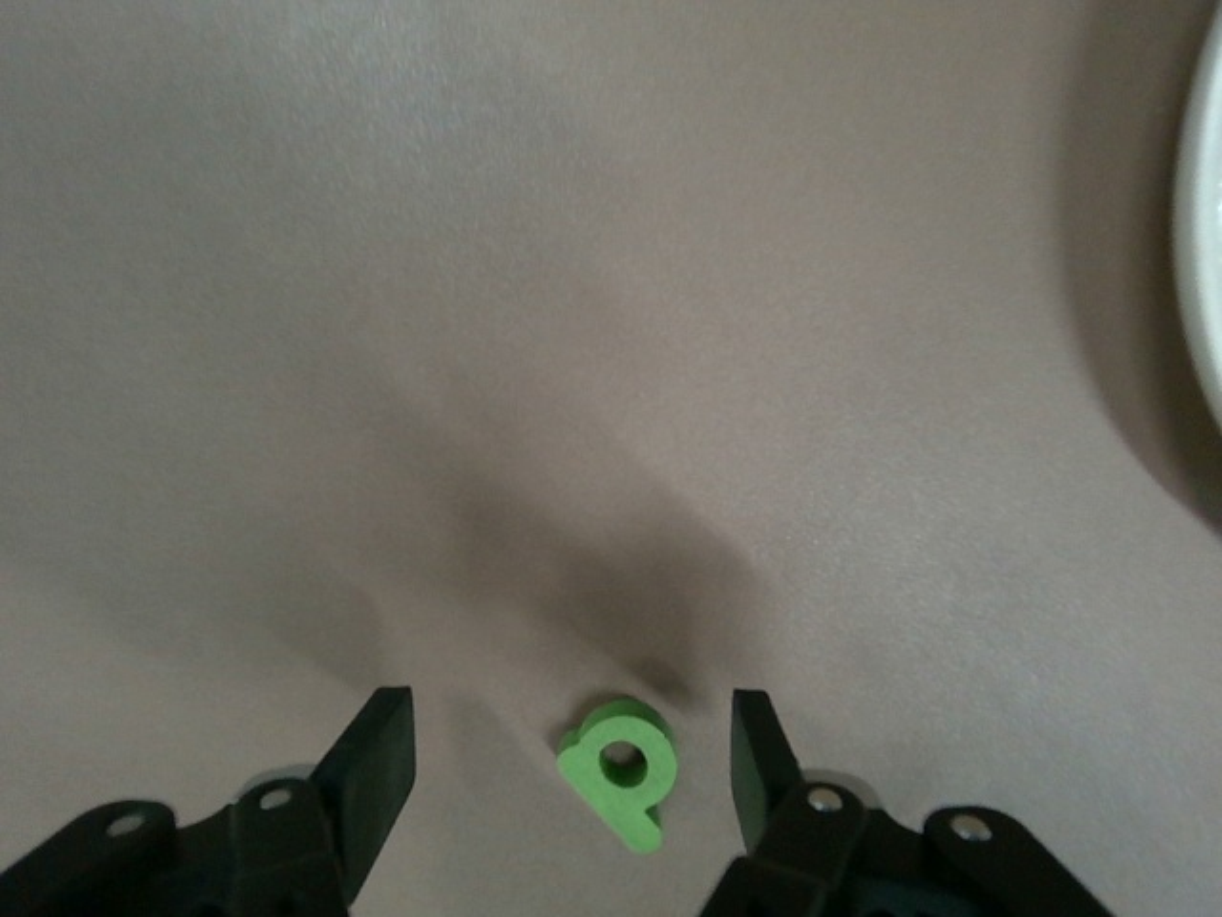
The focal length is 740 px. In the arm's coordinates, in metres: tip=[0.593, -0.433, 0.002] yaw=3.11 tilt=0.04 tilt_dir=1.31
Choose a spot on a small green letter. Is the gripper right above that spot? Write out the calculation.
Small green letter: pixel (625, 791)
Spot straight below the gripper: (570, 746)
Offset right in the picture ~ 0.012 m
Offset up in the picture ~ -0.010 m
Picture right, in the arm's axes = (cos(yaw), sin(yaw)) = (cos(3.11), sin(3.11)) = (-1.000, 0.032)
Picture up, in the arm's axes = (-sin(yaw), cos(yaw)) = (-0.032, -1.000)
Move = offset right * picture right + offset up * picture up = 0.012 * (-1.000, 0.032) + (-0.010) * (-0.032, -1.000) = (-0.012, 0.010) m
New position = tip + move = (0.593, -0.433) + (-0.012, 0.010) = (0.581, -0.423) m
Length of the move = sqrt((-0.012)**2 + 0.010**2) = 0.016 m
Lined up (within 0.02 m)? 0.016 < 0.02, so yes
